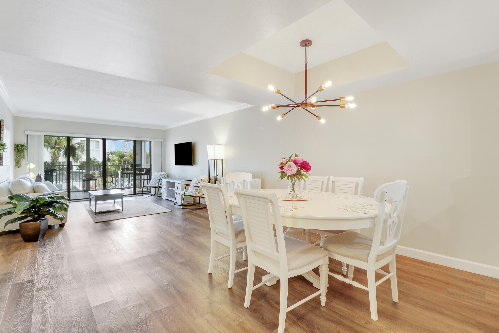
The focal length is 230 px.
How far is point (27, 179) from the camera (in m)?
4.701
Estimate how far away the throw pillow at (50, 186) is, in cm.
494.9
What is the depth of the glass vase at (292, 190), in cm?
243.2
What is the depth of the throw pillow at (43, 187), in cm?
404.3
